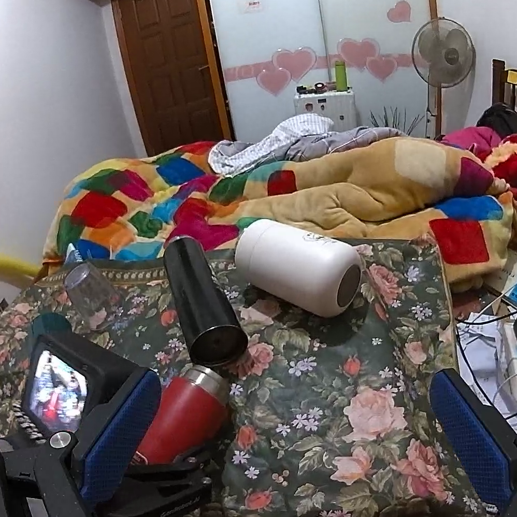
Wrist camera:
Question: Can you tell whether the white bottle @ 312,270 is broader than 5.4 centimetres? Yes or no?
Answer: yes

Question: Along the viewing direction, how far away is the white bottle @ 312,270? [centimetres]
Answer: about 31.2 centimetres

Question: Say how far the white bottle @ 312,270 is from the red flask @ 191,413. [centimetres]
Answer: about 17.3 centimetres

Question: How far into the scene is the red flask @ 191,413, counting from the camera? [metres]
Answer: about 0.228 metres

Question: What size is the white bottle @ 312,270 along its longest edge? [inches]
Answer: about 5.7 inches

